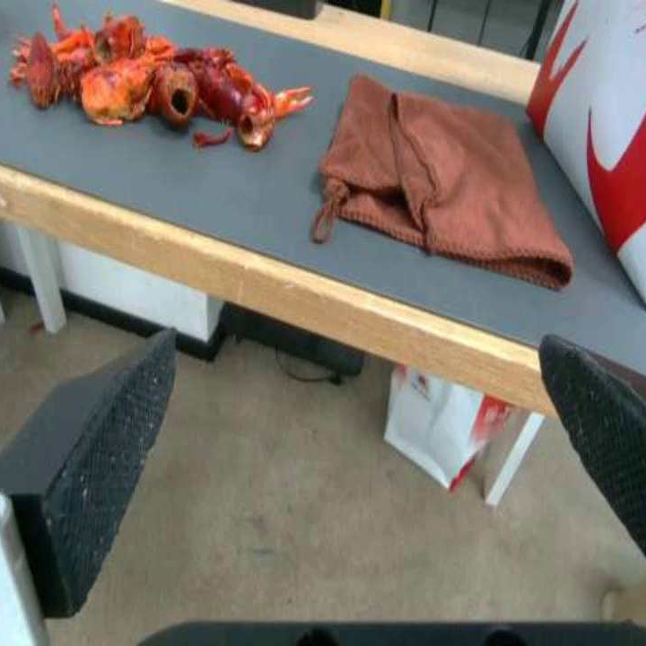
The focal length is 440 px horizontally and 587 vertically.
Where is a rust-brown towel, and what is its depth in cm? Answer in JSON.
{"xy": [421, 169], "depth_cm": 30.8}
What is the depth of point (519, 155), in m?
0.368
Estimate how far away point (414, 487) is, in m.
1.071
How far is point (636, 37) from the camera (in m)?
0.300
